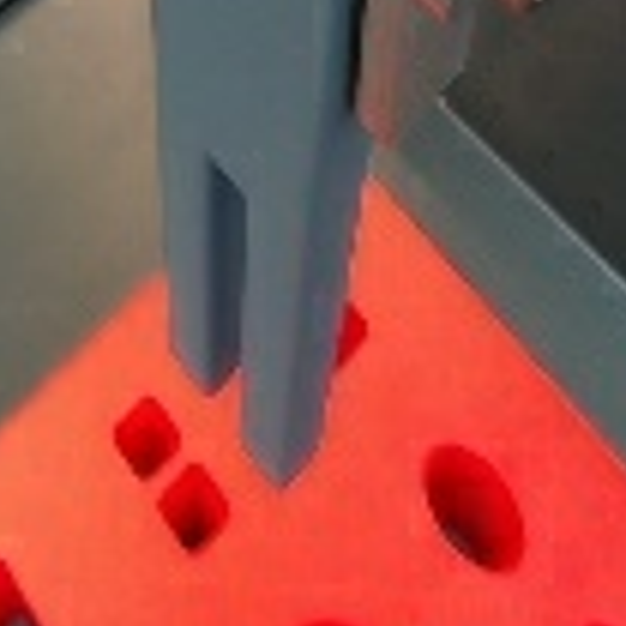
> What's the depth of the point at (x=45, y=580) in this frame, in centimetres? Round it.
30 centimetres
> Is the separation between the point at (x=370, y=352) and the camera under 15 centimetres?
no
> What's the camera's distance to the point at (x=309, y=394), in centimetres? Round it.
20 centimetres
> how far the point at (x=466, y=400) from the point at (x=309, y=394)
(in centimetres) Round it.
15 centimetres
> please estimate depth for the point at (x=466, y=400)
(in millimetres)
342 millimetres
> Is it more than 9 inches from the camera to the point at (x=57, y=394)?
yes
